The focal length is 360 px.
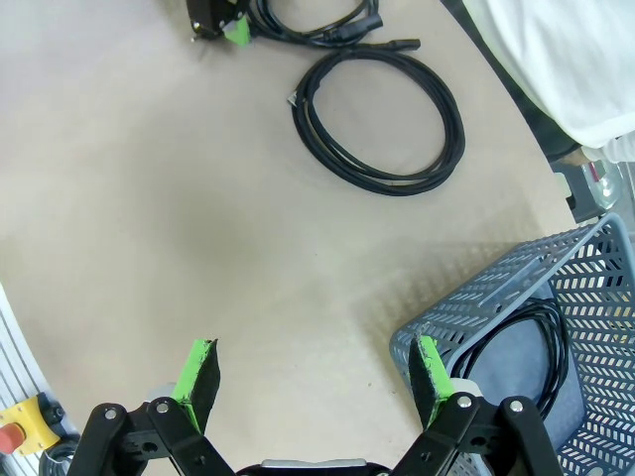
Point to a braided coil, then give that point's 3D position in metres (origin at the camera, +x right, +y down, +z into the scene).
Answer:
[376,119], at (0.057, -0.124, 0.332)

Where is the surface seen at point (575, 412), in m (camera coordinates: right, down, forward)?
(0.342, 0.219, 0.349)

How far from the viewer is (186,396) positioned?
0.310 ft

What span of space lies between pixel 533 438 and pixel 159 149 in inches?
13.07

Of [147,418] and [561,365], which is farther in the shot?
[561,365]

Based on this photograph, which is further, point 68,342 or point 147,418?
point 68,342

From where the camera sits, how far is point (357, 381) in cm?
31.1

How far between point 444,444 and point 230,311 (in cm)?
24.8

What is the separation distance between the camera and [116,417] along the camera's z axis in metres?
0.08

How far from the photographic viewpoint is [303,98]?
0.31 metres

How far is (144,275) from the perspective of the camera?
11.34 inches

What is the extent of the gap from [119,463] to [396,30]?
16.93 inches

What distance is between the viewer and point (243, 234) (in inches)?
11.99

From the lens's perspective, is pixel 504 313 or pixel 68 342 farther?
pixel 68 342

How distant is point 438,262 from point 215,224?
0.21m

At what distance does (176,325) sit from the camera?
11.40 inches

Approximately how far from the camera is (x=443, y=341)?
0.23 m

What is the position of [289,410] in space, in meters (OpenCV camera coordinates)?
(-0.026, 0.147, 0.300)
